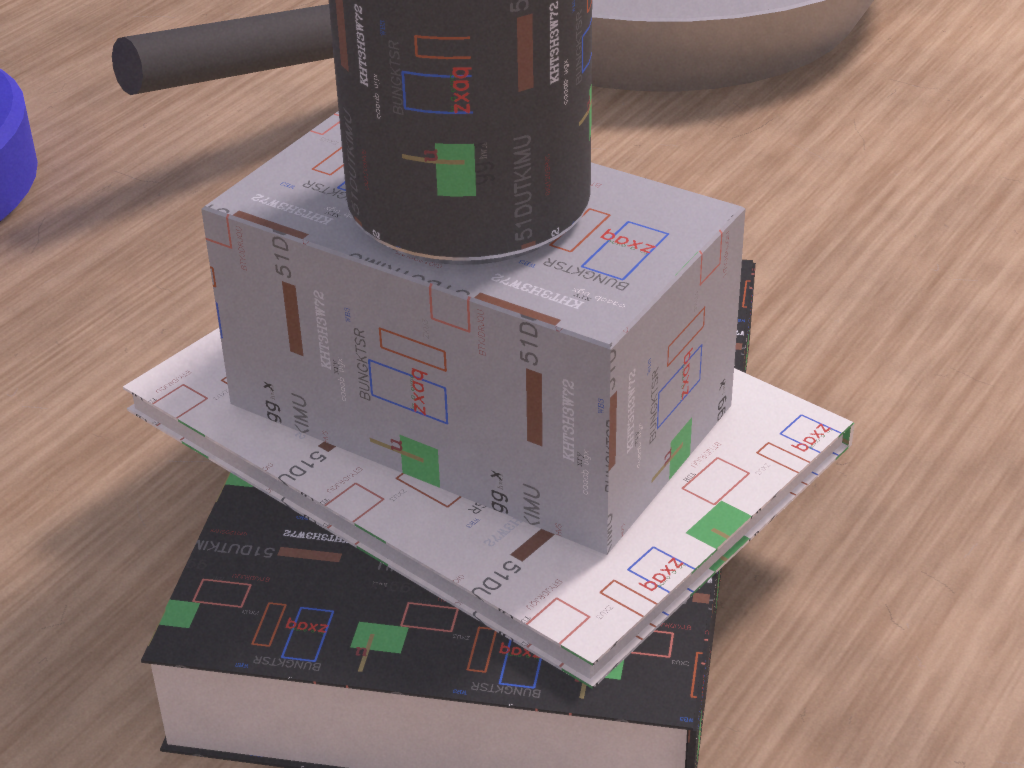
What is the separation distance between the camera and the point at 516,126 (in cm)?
42.9

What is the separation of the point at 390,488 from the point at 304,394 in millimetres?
38

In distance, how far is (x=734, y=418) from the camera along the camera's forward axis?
51.4 centimetres

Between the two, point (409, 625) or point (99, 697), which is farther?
point (99, 697)

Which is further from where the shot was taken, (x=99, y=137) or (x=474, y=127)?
(x=99, y=137)

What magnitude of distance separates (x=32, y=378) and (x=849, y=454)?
0.923 feet

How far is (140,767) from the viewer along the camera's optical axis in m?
0.473

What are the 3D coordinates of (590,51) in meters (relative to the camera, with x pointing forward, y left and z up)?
(0.444, -0.020, 0.084)

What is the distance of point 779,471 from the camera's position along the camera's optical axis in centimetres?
49.5

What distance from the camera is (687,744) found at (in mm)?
450

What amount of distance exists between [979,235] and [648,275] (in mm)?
266

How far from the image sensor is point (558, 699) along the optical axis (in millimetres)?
441

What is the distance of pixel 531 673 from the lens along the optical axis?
1.472 ft

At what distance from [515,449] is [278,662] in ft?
0.272

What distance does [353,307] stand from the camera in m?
0.469

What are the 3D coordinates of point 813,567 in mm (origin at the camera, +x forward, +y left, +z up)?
(529, -91, -55)
